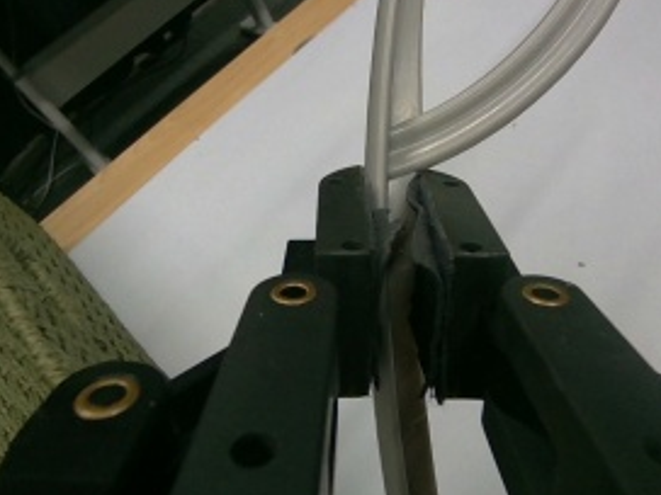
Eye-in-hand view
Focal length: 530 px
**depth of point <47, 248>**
0.353 metres

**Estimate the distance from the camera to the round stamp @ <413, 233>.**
no round stamp in this image

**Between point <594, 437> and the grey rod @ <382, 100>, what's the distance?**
0.067 metres

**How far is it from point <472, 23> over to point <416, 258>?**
0.388 metres

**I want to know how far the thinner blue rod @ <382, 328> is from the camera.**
not in this picture

